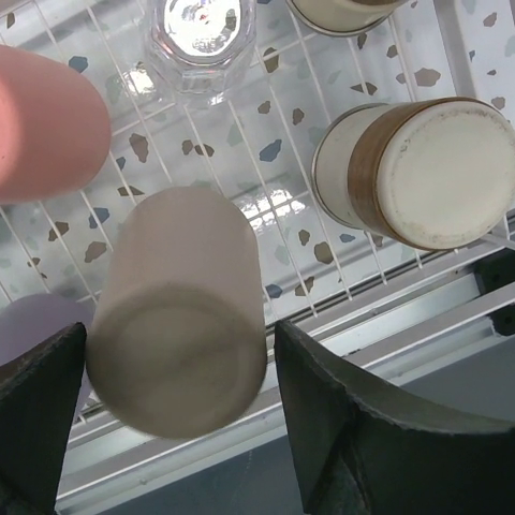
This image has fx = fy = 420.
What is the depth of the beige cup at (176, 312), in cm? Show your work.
True span ≈ 5.6 cm
Endpoints: (95, 318), (262, 307)
Span in the image = sqrt((262 - 95)^2 + (318 - 307)^2) = 167 px
Distance from the camera = focal length * true span / span in the image = 420 * 5.6 / 167 = 14.1 cm
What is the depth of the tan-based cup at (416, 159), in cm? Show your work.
True span ≈ 6.4 cm
Endpoints: (416, 102), (416, 247)
Span in the image = 247 - 102 = 145 px
Distance from the camera = focal length * true span / span in the image = 420 * 6.4 / 145 = 18.5 cm
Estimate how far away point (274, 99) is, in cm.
29.2
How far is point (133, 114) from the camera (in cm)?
29.1
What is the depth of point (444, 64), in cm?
29.1
